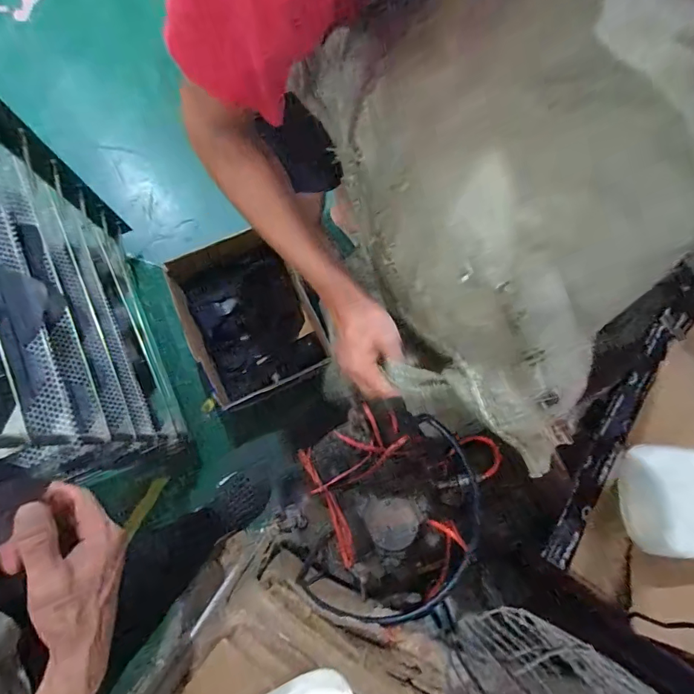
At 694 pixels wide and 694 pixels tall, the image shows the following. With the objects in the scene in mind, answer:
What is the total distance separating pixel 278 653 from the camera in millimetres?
522

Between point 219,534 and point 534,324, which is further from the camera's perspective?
point 219,534

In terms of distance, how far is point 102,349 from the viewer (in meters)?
0.96

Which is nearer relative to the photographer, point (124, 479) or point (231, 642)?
point (231, 642)

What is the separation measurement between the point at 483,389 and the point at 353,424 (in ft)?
1.53

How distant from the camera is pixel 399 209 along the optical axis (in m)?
0.49

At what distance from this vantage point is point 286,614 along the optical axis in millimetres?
561

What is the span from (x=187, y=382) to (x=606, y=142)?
120.2 cm

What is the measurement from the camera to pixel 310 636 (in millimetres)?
549

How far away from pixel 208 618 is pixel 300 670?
0.14 metres

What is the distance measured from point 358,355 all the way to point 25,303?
0.60m

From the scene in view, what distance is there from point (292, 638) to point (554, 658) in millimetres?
363

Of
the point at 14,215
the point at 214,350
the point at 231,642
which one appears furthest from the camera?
the point at 214,350

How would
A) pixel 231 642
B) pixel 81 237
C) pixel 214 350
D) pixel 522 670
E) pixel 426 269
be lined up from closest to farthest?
pixel 426 269, pixel 231 642, pixel 522 670, pixel 81 237, pixel 214 350

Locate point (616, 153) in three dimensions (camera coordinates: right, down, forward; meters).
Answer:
(0.255, -0.183, 0.405)

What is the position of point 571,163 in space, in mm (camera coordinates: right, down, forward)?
(209, -171, 399)

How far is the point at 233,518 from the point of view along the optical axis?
120.7 cm

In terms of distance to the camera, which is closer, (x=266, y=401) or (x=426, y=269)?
(x=426, y=269)

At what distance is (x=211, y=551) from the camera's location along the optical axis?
1160 millimetres

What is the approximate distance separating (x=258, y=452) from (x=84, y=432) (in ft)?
1.98

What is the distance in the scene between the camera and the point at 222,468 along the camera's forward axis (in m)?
1.27

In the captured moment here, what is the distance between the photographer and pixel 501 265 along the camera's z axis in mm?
415

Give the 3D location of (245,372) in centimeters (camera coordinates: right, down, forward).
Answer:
(-31.1, 7.9, 131.7)
